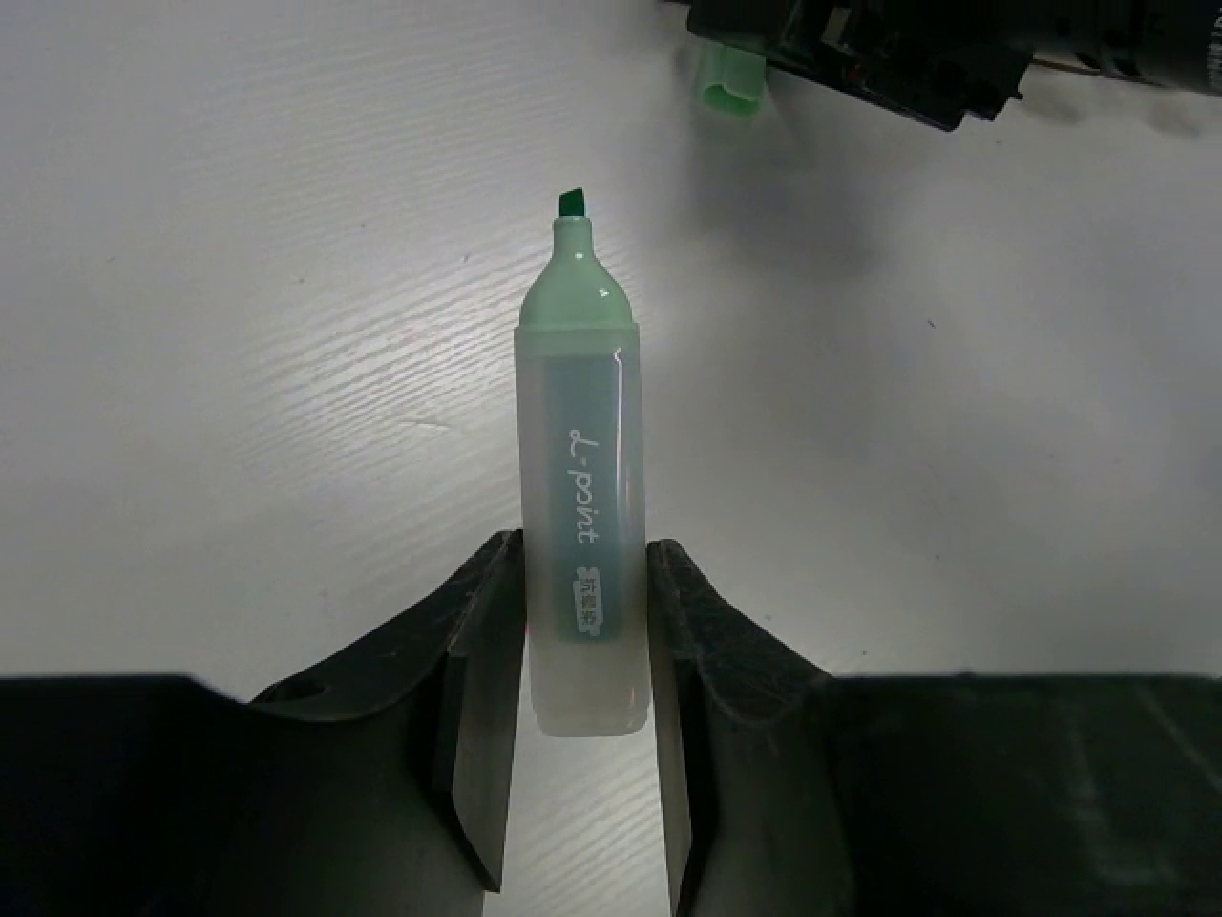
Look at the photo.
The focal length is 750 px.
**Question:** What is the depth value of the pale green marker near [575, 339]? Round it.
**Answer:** 14cm

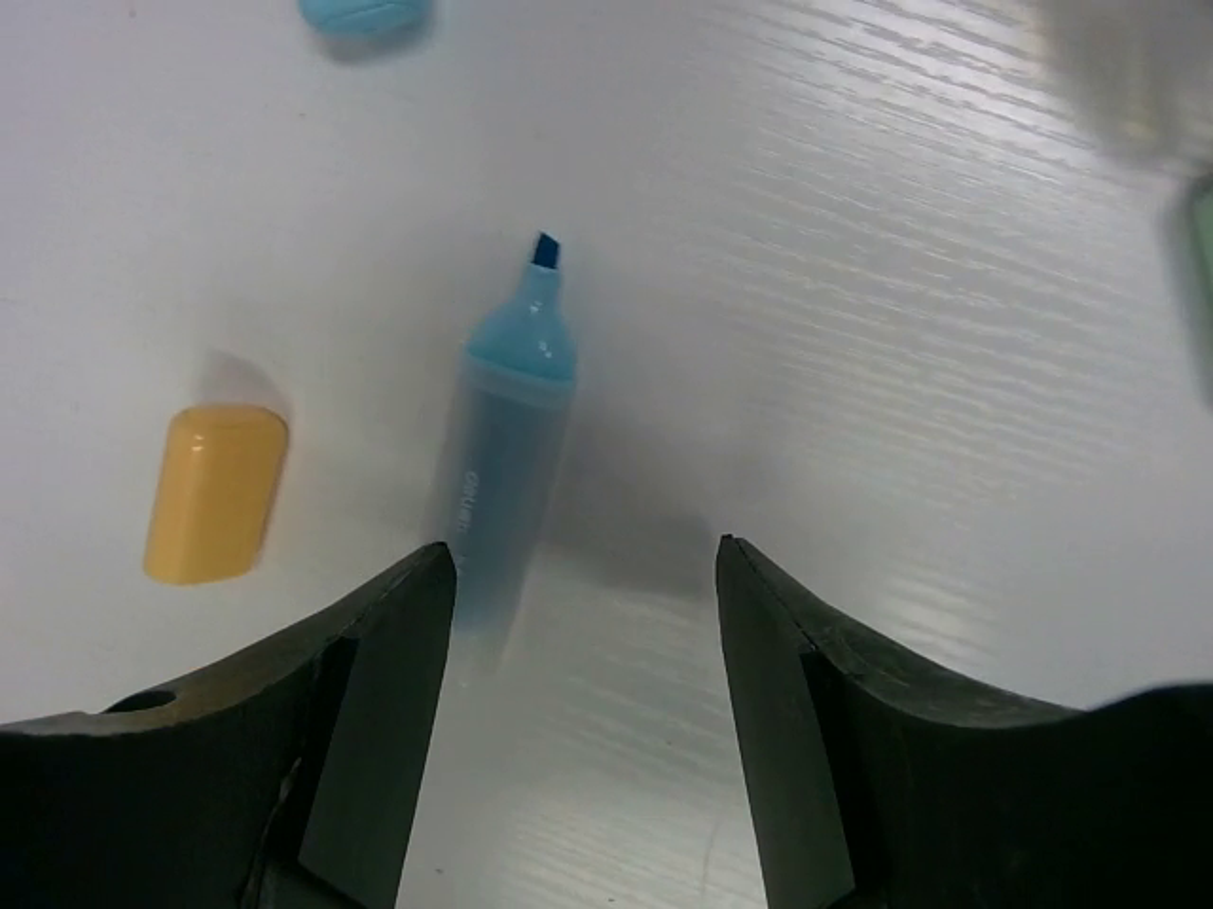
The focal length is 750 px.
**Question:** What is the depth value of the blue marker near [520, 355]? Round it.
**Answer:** 14cm

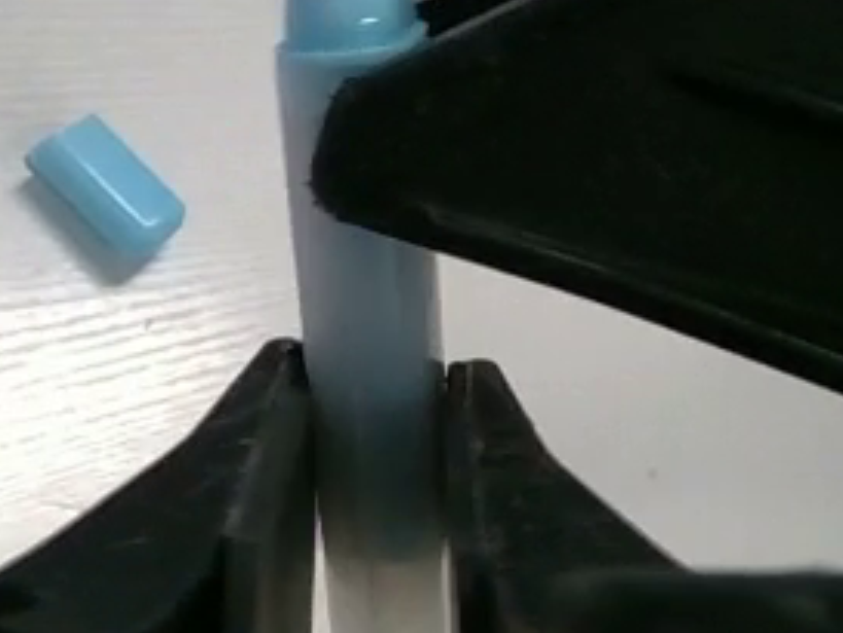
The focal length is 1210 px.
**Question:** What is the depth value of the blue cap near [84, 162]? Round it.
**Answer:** 33cm

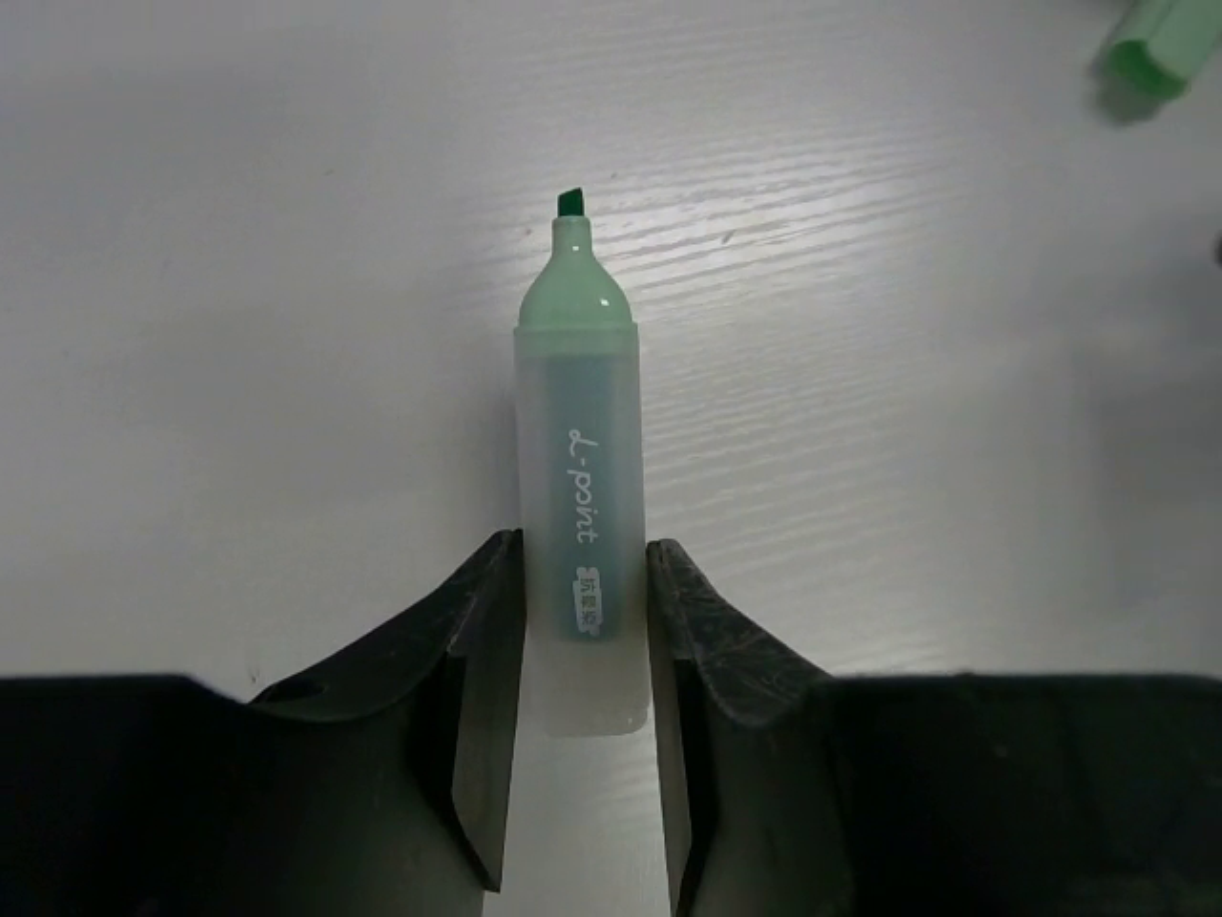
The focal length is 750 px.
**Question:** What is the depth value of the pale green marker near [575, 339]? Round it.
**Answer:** 14cm

